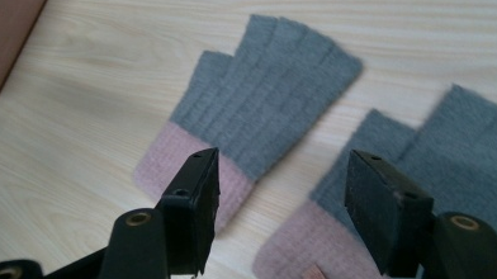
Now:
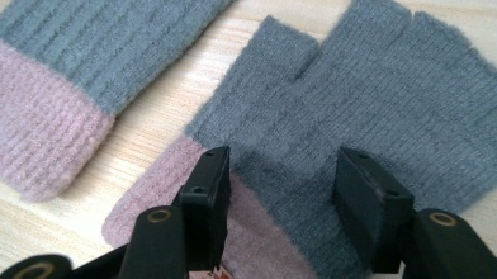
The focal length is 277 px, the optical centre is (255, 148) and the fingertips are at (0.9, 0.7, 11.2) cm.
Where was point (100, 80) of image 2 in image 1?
[246, 156]
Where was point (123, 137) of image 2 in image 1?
[262, 197]
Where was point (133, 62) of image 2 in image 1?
[269, 143]
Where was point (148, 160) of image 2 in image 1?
[283, 217]
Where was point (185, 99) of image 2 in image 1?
[308, 170]
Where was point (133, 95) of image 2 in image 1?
[269, 166]
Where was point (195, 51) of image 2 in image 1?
[313, 132]
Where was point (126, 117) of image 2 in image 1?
[263, 182]
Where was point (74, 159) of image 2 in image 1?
[228, 212]
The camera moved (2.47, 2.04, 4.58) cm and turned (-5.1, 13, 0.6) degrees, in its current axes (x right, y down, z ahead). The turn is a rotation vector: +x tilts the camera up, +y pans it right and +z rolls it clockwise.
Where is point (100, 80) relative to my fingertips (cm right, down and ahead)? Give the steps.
In image 1: (246, 156)
Lens distortion: small
With the camera's turn undone = (246, 156) rotated by (5.1, -13, -0.6) degrees = (181, 132)
Disparity in x = 181 - 100 = 81 px
Pixels from centre = 181 - 255 = -74 px
Depth = (focal length · move right - pixels from centre · move ahead) / disparity = (277 · 2.47 - (-74) · 4.58) / 81 = (684.19 - (-338.92)) / 81 = 1023.11 / 81 = 12.6 cm
Right of the camera = (x - centre x) · depth / focal length = (100 - 255) · 12.6 / 277 = -7.1 cm
Down from the camera = (y - centre y) · depth / focal length = (80 - 148) · 12.6 / 277 = -3.1 cm
From the fingertips = (right, down, depth) - fingertips = (-7.1, -3.1, 12.6) - (0.9, 0.7, 11.2) = (-8.0, -3.8, 1.4) cm
Would the fingertips close on that exact spot? no
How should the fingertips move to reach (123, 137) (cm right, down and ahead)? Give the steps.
In image 1: (262, 197)
Lens distortion: small
With the camera's turn undone = (262, 197) rotated by (5.1, -13, -0.6) degrees = (199, 173)
Disparity in x = 199 - 123 = 76 px
Pixels from centre = 199 - 255 = -56 px
Depth = (focal length · move right - pixels from centre · move ahead) / disparity = (277 · 2.47 - (-56) · 4.58) / 76 = (684.19 - (-256.48)) / 76 = 940.67 / 76 = 12.4 cm
Right of the camera = (x - centre x) · depth / focal length = (123 - 255) · 12.4 / 277 = -5.9 cm
Down from the camera = (y - centre y) · depth / focal length = (137 - 148) · 12.4 / 277 = -0.5 cm
From the fingertips = (right, down, depth) - fingertips = (-5.9, -0.5, 12.4) - (0.9, 0.7, 11.2) = (-6.8, -1.2, 1.2) cm
Would the fingertips close on that exact spot? no
